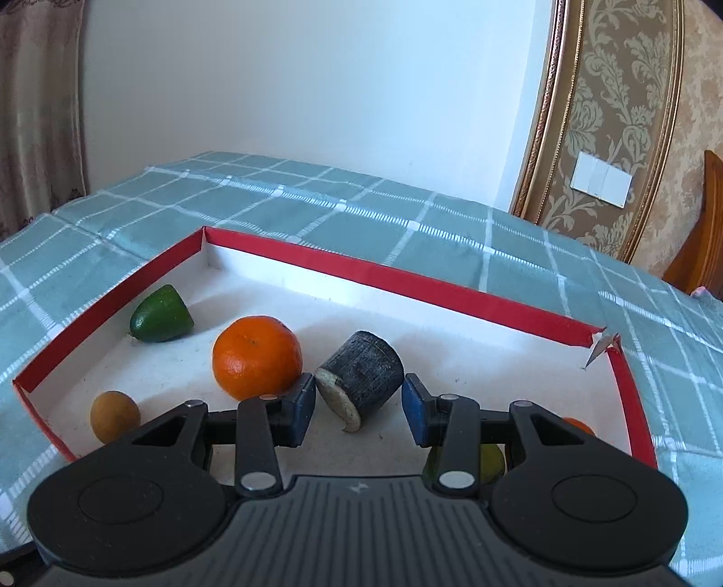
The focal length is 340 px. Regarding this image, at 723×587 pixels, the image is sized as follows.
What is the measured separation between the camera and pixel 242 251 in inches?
9.28

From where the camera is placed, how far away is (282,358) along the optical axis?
14.5 cm

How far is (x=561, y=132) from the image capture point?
54.0 cm

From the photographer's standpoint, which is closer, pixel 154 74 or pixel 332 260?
pixel 332 260

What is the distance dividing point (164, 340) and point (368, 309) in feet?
0.436

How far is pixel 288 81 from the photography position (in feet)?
2.035

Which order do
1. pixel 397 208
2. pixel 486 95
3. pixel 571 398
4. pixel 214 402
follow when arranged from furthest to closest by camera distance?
1. pixel 486 95
2. pixel 397 208
3. pixel 571 398
4. pixel 214 402

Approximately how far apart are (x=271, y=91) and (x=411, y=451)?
0.762 meters

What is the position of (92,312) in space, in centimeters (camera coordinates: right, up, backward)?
(-15.1, -0.6, -14.8)

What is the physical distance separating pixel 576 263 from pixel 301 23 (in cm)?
70.8

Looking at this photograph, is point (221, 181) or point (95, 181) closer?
point (221, 181)

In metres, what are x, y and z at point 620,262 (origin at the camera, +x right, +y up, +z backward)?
(0.416, 0.062, -0.416)

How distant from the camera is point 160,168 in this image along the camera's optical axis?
46.7cm

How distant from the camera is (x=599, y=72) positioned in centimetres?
44.8

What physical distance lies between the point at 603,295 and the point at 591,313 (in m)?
0.065

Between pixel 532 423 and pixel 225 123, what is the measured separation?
839 millimetres

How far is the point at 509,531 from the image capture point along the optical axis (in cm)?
4.0

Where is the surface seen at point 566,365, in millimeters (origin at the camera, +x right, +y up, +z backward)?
(147, -46, -204)

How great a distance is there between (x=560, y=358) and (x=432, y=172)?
607 mm

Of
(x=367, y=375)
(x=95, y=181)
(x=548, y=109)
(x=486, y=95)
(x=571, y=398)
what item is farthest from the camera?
(x=95, y=181)

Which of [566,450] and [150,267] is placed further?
[150,267]

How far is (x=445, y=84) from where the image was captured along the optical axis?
0.597 m

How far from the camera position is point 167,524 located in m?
0.039
